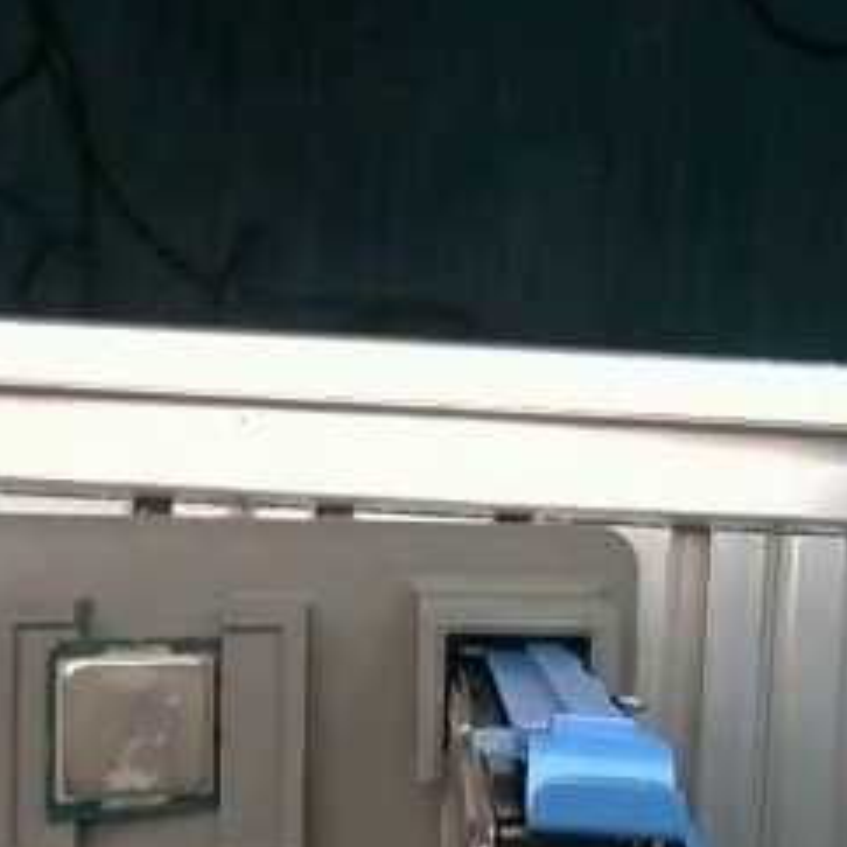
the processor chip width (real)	3.3 centimetres
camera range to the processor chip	28.7 centimetres
